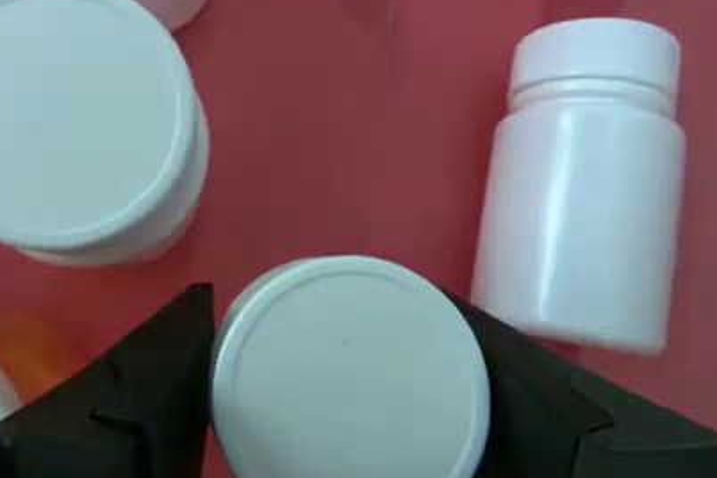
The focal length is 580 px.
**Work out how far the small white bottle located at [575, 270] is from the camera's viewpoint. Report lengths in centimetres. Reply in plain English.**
11.6 cm or so.

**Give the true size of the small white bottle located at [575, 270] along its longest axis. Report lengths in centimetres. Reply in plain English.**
7.1 cm, roughly.

